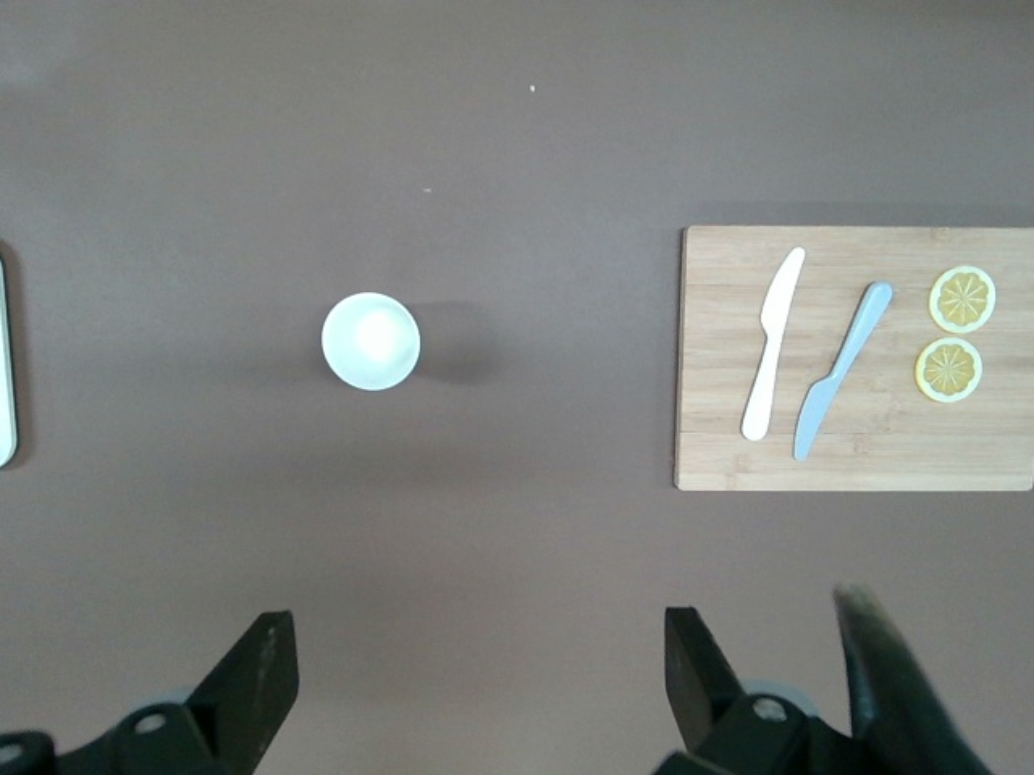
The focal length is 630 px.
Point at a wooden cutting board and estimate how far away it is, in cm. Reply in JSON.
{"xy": [884, 436], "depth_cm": 56.3}
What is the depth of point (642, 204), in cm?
55.1
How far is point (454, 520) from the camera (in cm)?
58.7
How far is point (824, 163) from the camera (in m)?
0.55
